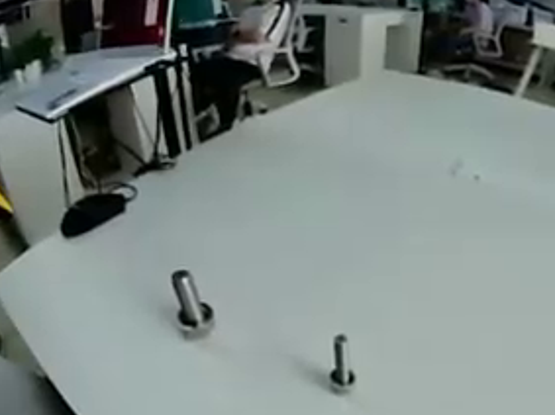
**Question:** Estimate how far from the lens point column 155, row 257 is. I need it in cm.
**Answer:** 49.4 cm

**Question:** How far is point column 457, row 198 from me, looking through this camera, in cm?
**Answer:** 54.0 cm

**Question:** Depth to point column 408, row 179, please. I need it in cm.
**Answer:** 59.8 cm

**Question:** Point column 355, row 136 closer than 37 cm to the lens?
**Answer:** no

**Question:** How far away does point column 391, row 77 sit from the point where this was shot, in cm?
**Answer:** 116.8 cm

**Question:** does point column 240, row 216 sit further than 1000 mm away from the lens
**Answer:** no

